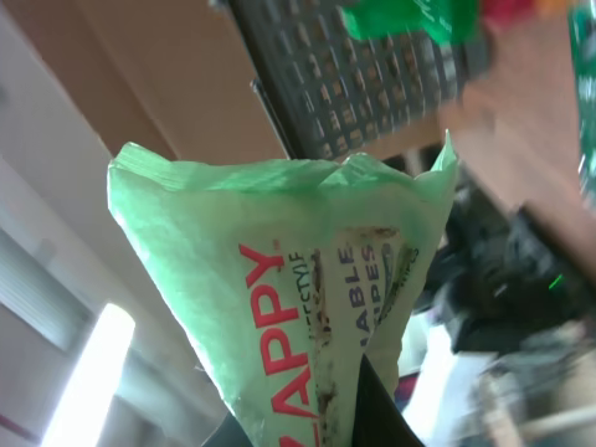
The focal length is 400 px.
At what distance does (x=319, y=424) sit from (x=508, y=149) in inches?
22.28

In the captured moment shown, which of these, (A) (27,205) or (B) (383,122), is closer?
(B) (383,122)

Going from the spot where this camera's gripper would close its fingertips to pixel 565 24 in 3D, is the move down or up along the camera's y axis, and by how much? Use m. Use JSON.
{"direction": "up", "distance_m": 0.197}

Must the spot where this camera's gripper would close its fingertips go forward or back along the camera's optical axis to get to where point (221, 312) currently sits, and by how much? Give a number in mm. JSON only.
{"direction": "back", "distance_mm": 29}

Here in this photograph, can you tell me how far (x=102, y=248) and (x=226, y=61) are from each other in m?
2.425

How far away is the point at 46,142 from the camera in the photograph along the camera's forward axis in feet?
8.115

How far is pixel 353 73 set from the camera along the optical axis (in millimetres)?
478

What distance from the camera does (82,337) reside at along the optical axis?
8.619 ft

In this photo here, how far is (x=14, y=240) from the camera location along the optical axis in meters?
2.328

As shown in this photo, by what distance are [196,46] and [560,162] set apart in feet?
2.392

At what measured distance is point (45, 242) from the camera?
2.518 m

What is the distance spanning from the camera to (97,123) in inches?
36.85

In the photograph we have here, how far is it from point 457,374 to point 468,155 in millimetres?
444

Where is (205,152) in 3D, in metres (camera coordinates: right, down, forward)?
(-0.223, -0.174, 0.990)

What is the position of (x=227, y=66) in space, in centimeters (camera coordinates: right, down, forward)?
(-15.1, -34.1, 87.9)

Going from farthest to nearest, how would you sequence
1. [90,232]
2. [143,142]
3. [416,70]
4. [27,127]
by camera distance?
[90,232] → [27,127] → [143,142] → [416,70]

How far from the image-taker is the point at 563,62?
33.8 centimetres

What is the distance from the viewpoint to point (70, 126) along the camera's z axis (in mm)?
2449

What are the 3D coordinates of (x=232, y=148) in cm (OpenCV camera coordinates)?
(-15.7, -18.3, 98.8)

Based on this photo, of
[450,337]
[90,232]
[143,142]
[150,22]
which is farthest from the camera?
[90,232]

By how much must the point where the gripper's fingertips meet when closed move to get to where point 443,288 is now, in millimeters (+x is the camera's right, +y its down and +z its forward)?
(165, 41, 363)

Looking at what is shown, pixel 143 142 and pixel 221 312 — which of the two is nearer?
pixel 221 312

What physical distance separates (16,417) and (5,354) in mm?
329

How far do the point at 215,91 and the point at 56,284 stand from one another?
7.158 ft

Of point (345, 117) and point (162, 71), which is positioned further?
point (162, 71)

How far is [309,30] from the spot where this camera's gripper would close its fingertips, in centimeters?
43.4

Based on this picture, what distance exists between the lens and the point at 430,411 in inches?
19.37
